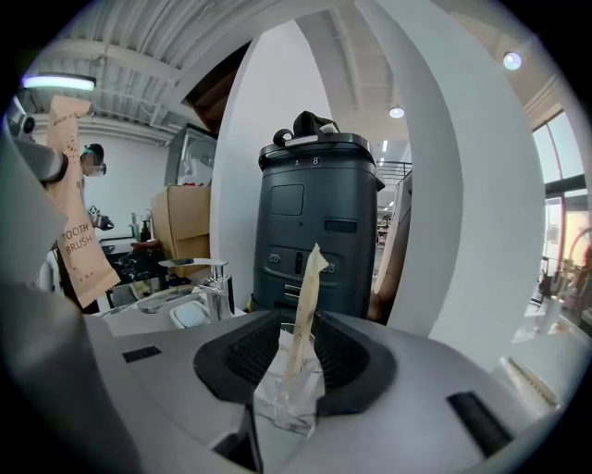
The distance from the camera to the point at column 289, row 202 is 21.6 inches.
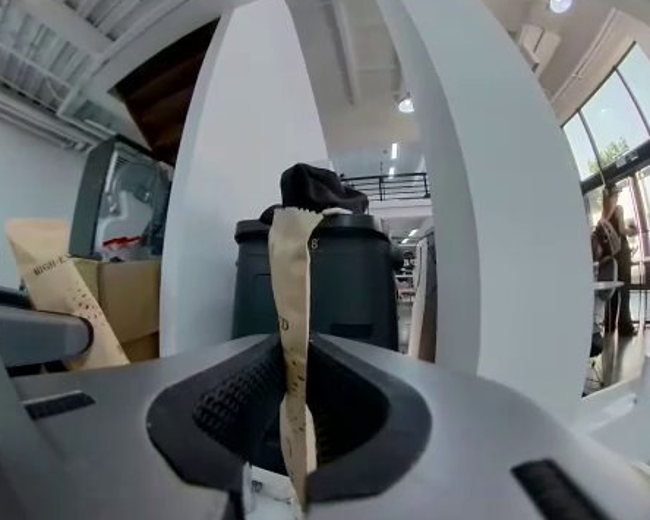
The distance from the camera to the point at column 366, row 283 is 25.2 inches.
